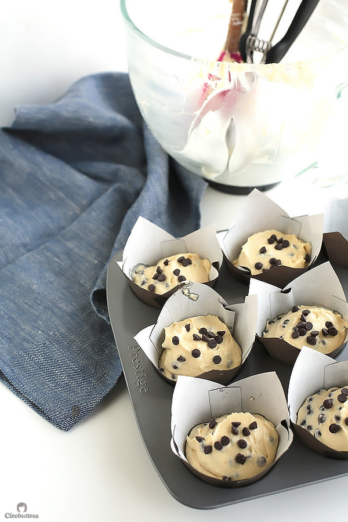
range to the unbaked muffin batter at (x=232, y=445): 54 cm
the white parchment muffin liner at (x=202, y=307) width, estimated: 10 cm
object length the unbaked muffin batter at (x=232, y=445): 6 cm
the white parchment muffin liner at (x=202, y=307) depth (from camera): 62 cm
